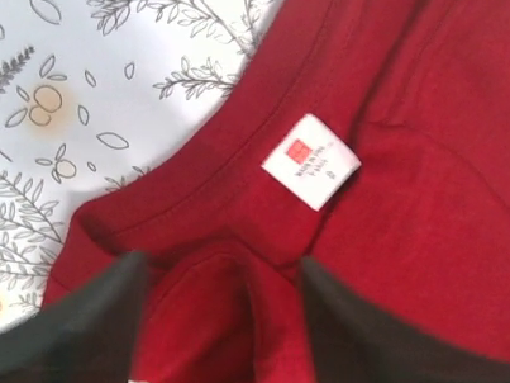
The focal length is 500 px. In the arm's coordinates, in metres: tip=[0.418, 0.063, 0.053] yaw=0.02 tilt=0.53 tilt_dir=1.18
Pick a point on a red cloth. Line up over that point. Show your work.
Red cloth: pixel (456, 33)
Where the gripper would land: (196, 216)
Error right in the image ≈ 0.094 m
Error up in the image ≈ 0.063 m
Image right, in the arm's axes = (cos(yaw), sin(yaw)) = (cos(0.02), sin(0.02)) = (1.000, 0.020)
Image up, in the arm's axes = (-sin(yaw), cos(yaw)) = (-0.020, 1.000)
Move = error right · image right + error up · image up = 0.094 · (1.000, 0.020) + 0.063 · (-0.020, 1.000) = (0.093, 0.065) m
New position = tip + move = (0.418, 0.063) + (0.093, 0.065) = (0.511, 0.128) m
Length of the move = √(0.093² + 0.065²) = 0.113 m
Lined up to begin with (within 0.02 m)? 0.113 ≥ 0.02, so no
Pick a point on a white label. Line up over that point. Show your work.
White label: pixel (313, 162)
Where the gripper would land: (196, 216)
Error right in the image ≈ 0.043 m
Error up in the image ≈ 0.018 m
Image right, in the arm's axes = (cos(yaw), sin(yaw)) = (cos(0.02), sin(0.02)) = (1.000, 0.020)
Image up, in the arm's axes = (-sin(yaw), cos(yaw)) = (-0.020, 1.000)
Move = error right · image right + error up · image up = 0.043 · (1.000, 0.020) + 0.018 · (-0.020, 1.000) = (0.043, 0.019) m
New position = tip + move = (0.418, 0.063) + (0.043, 0.019) = (0.461, 0.082) m
Length of the move = √(0.043² + 0.019²) = 0.047 m
Lined up to begin with (within 0.02 m)? 0.047 ≥ 0.02, so no
